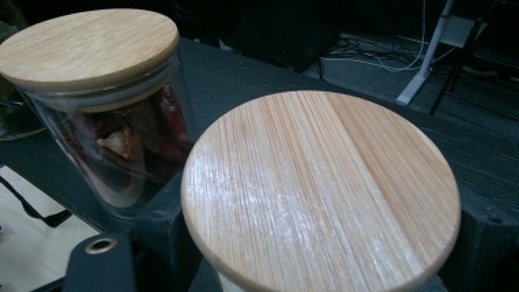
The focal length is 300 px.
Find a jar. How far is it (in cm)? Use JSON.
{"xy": [90, 64], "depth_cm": 10.6}
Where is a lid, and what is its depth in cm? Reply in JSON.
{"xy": [320, 202], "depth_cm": 6.3}
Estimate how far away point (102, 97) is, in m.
0.109
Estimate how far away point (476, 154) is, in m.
0.202
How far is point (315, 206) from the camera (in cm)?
6.2
